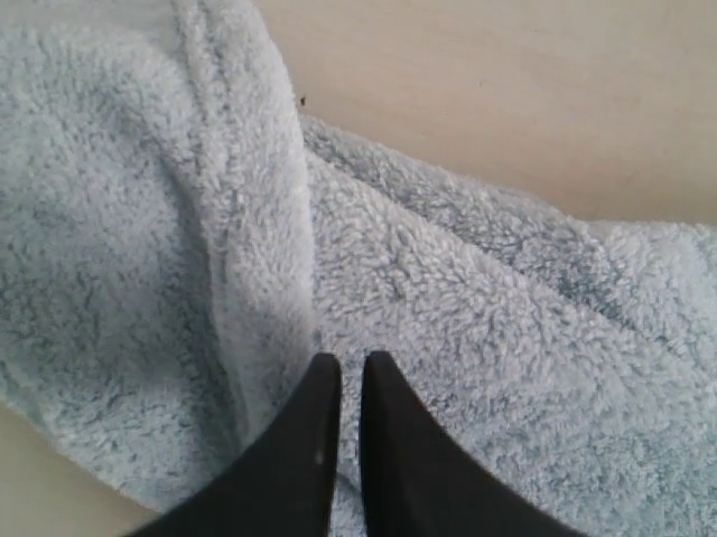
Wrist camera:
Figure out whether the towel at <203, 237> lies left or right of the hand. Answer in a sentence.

Measured against the claw, the towel at <203, 237> lies left.

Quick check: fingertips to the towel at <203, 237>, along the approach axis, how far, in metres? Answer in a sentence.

Moving straight along its axis, the tool tip reaches the level of the towel at <203, 237> after 0.028 m.

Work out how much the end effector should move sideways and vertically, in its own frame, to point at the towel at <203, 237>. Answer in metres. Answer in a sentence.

The sideways and vertical offset from the gripper's axis to the towel at <203, 237> is 0.037 m left and 0.026 m up.

